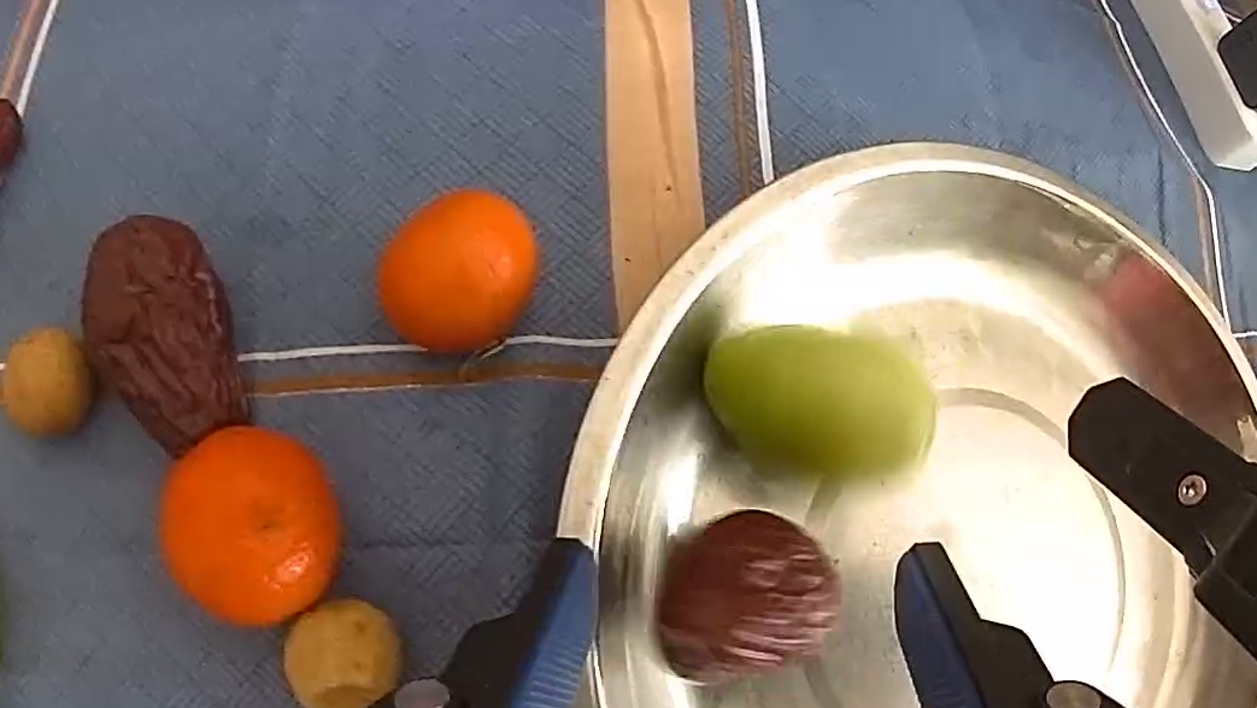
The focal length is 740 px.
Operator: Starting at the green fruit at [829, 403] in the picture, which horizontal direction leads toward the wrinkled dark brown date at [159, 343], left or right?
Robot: Left
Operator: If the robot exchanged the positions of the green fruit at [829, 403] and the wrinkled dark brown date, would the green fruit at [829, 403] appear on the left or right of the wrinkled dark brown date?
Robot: Left
